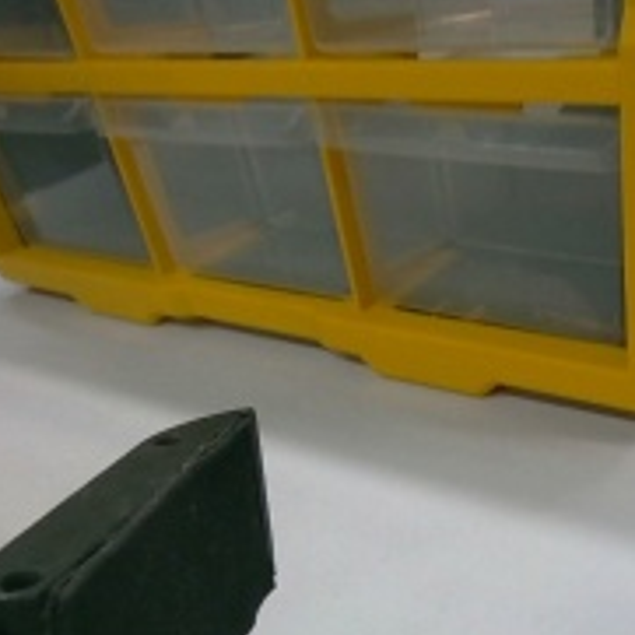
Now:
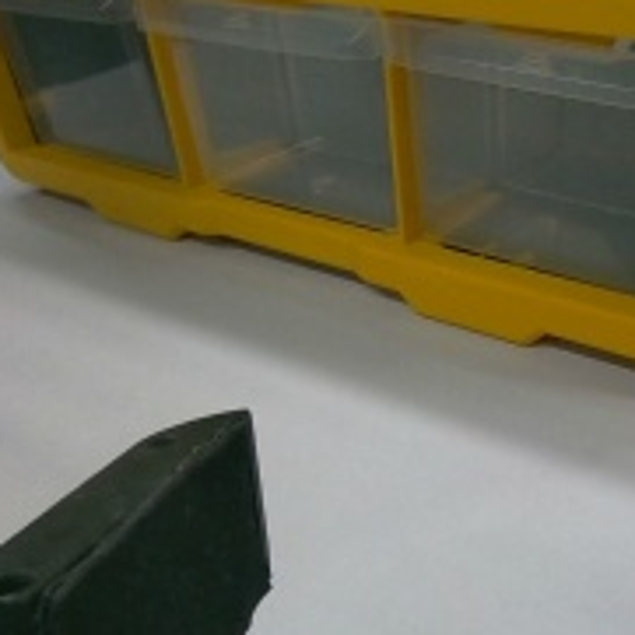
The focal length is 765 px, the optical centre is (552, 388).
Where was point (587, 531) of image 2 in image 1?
[532, 575]
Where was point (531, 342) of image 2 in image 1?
[486, 393]
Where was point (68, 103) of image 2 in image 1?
[49, 206]
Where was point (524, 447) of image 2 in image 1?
[475, 497]
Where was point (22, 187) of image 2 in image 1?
[13, 288]
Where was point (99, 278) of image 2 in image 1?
[83, 369]
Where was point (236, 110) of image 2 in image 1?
[198, 199]
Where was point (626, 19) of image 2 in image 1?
[528, 85]
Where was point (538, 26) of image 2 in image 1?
[450, 99]
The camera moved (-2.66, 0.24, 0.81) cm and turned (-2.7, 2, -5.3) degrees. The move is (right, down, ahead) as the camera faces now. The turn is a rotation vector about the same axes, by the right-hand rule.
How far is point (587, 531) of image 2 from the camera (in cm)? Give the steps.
In image 1: (532, 575)
Lens distortion: small
Corrected for the turn = (532, 575) rotated by (2.7, -2, 5.3) degrees = (490, 534)
Parallax in x = 490 − 587 = -97 px
Pixels from centre = 490 − 552 = -62 px
Depth = (focal length × move right − pixels from centre × move ahead) ÷ parallax = (765 × (-2.66) − (-62) × 0.81) ÷ (-97) = (-2034.9 − (-50.22)) ÷ (-97) = -1984.68 ÷ (-97) = 20.5 cm
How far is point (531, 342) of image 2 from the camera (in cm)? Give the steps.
In image 1: (486, 393)
Lens distortion: small
Corrected for the turn = (486, 393) rotated by (2.7, -2, 5.3) degrees = (460, 350)
Parallax in x = 460 − 531 = -71 px
Pixels from centre = 460 − 552 = -92 px
Depth = (focal length × move right − pixels from centre × move ahead) ÷ parallax = (765 × (-2.66) − (-92) × 0.81) ÷ (-71) = (-2034.9 − (-74.52)) ÷ (-71) = -1960.38 ÷ (-71) = 27.6 cm
